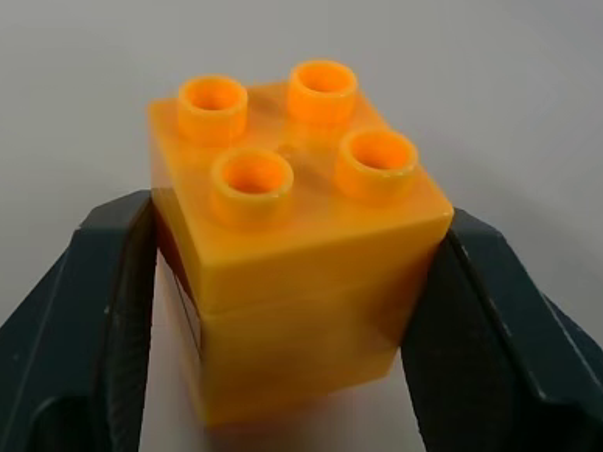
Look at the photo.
1. distance from the spot at pixel x=435, y=199 to the spot at pixel x=137, y=434?
(A) 11 inches
(B) 2 inches
(C) 3 inches
(D) 6 inches
(B) 2 inches
2. Which has the larger distance to the camera, the spot at pixel x=184, y=423 or the studded block at x=289, y=252?
(A) the studded block at x=289, y=252
(B) the spot at pixel x=184, y=423
(B) the spot at pixel x=184, y=423
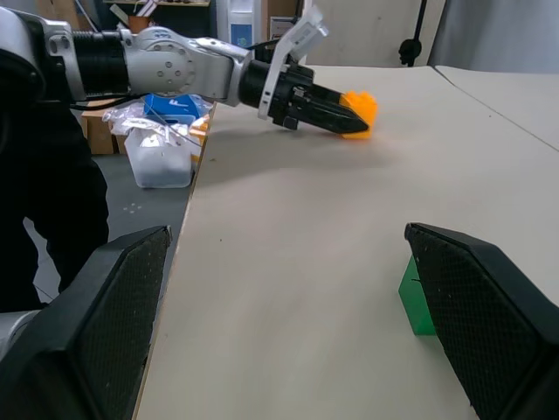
3. distance from the spot at pixel x=521, y=139 to the green cube at x=416, y=303?
(A) 13 inches
(B) 19 inches
(A) 13 inches
4. Which has the larger distance to the camera, the spot at pixel x=286, y=276 or the green cube at x=416, y=303?
(A) the spot at pixel x=286, y=276
(B) the green cube at x=416, y=303
(A) the spot at pixel x=286, y=276
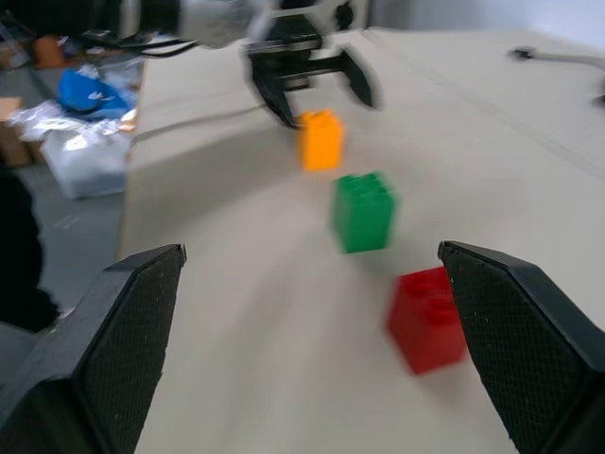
5. distance from the spot at pixel x=159, y=318 to the green cube at x=364, y=211?
(A) 4 inches
(B) 1 inch
(C) 2 inches
(D) 6 inches
(D) 6 inches
6. Which has the larger distance to the camera, the green cube at x=364, y=211 or the spot at pixel x=315, y=162?
(A) the green cube at x=364, y=211
(B) the spot at pixel x=315, y=162
(B) the spot at pixel x=315, y=162
